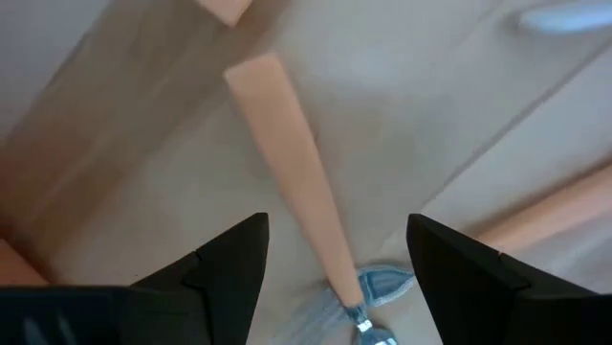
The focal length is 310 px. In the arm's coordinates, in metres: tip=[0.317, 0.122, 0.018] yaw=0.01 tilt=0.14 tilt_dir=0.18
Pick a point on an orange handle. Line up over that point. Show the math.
Orange handle: at (286, 152)
Where the gripper would land: (328, 202)
Offset right in the image ≈ -0.018 m
Offset up in the image ≈ 0.022 m
Image right, in the arm's axes = (cos(yaw), sin(yaw)) = (cos(0.01), sin(0.01)) = (1.000, 0.010)
Image up, in the arm's axes = (-sin(yaw), cos(yaw)) = (-0.010, 1.000)
Move = offset right × image right + offset up × image up = -0.018 × (1.000, 0.010) + 0.022 × (-0.010, 1.000) = (-0.018, 0.022) m
New position = tip + move = (0.317, 0.122) + (-0.018, 0.022) = (0.299, 0.144) m
Length of the move = √((-0.018)² + 0.022²) = 0.028 m
Lined up already (within 0.02 m)? 0.028 ≥ 0.02, so no
